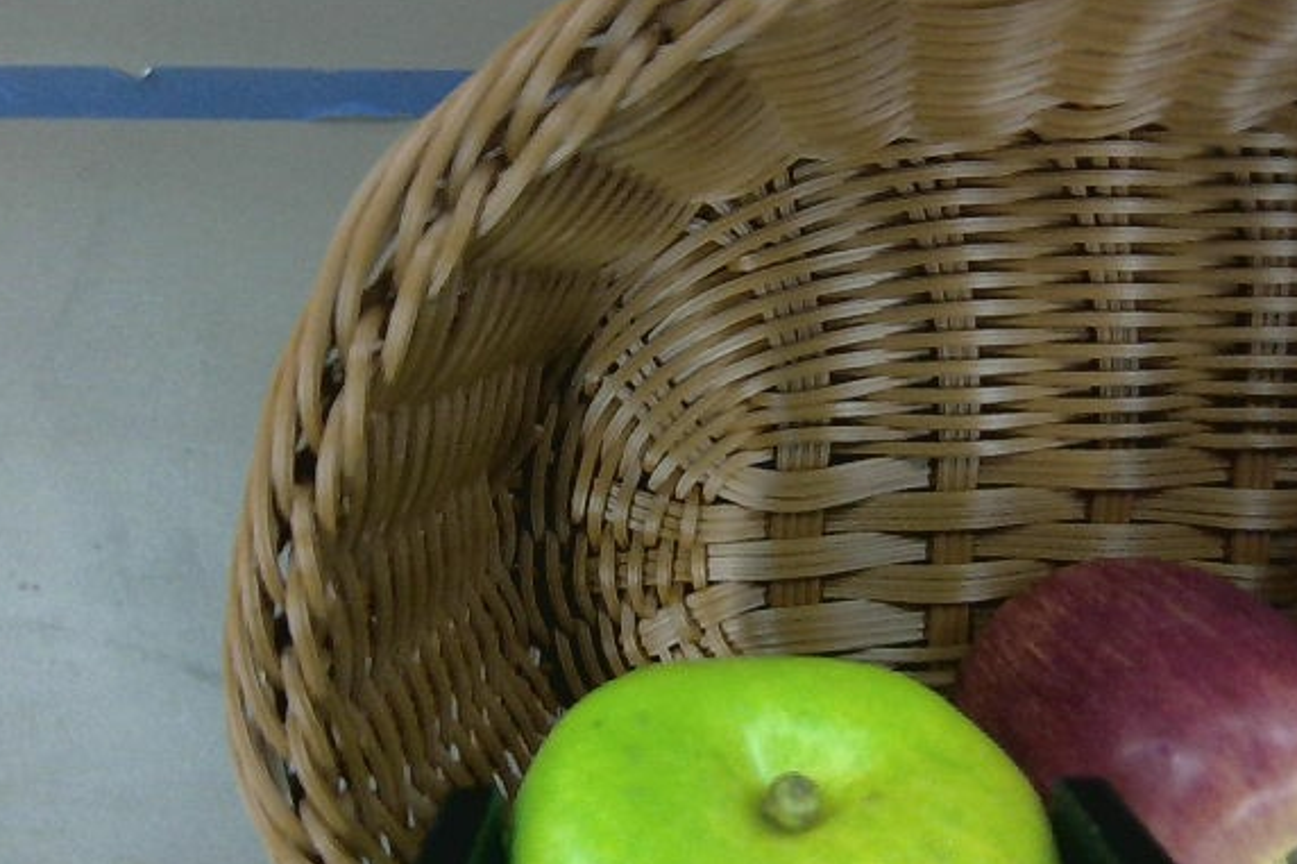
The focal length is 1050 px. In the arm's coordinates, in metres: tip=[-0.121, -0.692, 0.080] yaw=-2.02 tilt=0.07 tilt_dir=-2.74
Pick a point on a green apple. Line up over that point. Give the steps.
Green apple: pixel (787, 819)
Spot straight below the gripper: (733, 659)
Gap right in the image ≈ -0.001 m
Gap up in the image ≈ 0.014 m, ignoring height (the point only appears below the landing spot because of the viewpoint)
Image right, in the arm's axes = (cos(yaw), sin(yaw)) = (cos(-2.02), sin(-2.02)) = (-0.434, -0.901)
Image up, in the arm's axes = (-sin(yaw), cos(yaw)) = (0.901, -0.434)
Move = gap right · image right + gap up · image up = -0.001 · (-0.434, -0.901) + 0.014 · (0.901, -0.434) = (0.013, -0.005) m
Goal = tip + move = (-0.121, -0.692) + (0.013, -0.005) = (-0.108, -0.697) m
Distance to move = √(0.013² + (-0.005)²) = 0.014 m
Lined up to begin with (within 0.02 m)? 0.014 < 0.02, so yes
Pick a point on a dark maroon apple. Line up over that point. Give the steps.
Dark maroon apple: pixel (1146, 676)
Spot straight below the gripper: (733, 659)
Gap right in the image ≈ 0.066 m
Gap up in the image ≈ 0.012 m
Image right, in the arm's axes = (cos(yaw), sin(yaw)) = (cos(-2.02), sin(-2.02)) = (-0.434, -0.901)
Image up, in the arm's axes = (-sin(yaw), cos(yaw)) = (0.901, -0.434)
Move = gap right · image right + gap up · image up = 0.066 · (-0.434, -0.901) + 0.012 · (0.901, -0.434) = (-0.018, -0.065) m
Goal = tip + move = (-0.121, -0.692) + (-0.018, -0.065) = (-0.139, -0.757) m
Distance to move = √((-0.018)² + (-0.065)²) = 0.067 m
Lined up to begin with (within 0.02 m)? 0.067 ≥ 0.02, so no
